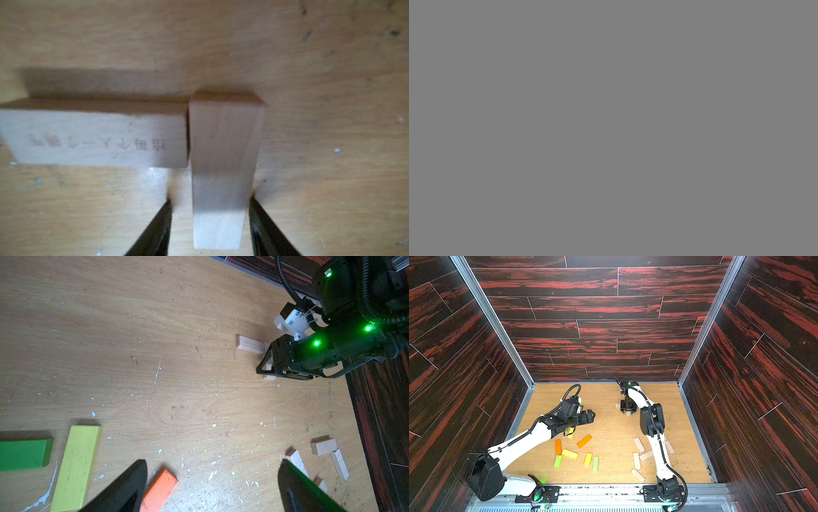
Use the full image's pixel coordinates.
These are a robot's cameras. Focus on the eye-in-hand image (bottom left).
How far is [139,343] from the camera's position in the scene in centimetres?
24.8

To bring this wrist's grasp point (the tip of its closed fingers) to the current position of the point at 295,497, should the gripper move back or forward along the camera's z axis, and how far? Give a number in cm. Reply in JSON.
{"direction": "back", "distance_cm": 2.0}

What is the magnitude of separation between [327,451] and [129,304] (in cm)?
56.3

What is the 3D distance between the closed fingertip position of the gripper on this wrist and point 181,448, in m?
0.163

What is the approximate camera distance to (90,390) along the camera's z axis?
20.6 cm

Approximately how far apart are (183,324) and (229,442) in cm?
23.9

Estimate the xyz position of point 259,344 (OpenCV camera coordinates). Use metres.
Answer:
(0.123, -0.094, 0.356)

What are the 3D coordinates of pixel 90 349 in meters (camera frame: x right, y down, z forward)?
(-0.181, -0.051, 0.217)

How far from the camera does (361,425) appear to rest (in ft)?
1.729

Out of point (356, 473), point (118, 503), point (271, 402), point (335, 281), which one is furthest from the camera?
point (356, 473)

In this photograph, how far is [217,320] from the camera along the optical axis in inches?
13.17

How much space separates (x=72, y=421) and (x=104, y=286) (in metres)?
0.208

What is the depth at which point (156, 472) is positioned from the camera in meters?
0.221

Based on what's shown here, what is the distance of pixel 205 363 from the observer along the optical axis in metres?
0.296

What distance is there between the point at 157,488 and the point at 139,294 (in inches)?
12.17

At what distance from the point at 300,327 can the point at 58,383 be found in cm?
38.1

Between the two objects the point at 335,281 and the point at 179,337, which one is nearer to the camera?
the point at 335,281

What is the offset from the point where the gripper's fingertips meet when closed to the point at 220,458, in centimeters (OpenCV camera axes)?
(2.1, 7.8, 17.4)

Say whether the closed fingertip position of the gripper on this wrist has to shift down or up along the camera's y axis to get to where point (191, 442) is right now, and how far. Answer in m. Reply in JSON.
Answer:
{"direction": "down", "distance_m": 0.043}

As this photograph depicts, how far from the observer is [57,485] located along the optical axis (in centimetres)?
16.6

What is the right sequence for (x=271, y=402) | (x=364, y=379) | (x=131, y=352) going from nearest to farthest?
(x=131, y=352) < (x=271, y=402) < (x=364, y=379)

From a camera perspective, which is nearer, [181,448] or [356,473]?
[181,448]

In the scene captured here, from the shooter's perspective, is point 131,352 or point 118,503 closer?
point 118,503

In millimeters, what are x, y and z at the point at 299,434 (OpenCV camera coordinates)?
(233, 119, 371)

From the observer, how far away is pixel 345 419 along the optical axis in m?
0.483

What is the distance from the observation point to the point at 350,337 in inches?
6.98

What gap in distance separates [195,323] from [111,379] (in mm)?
189
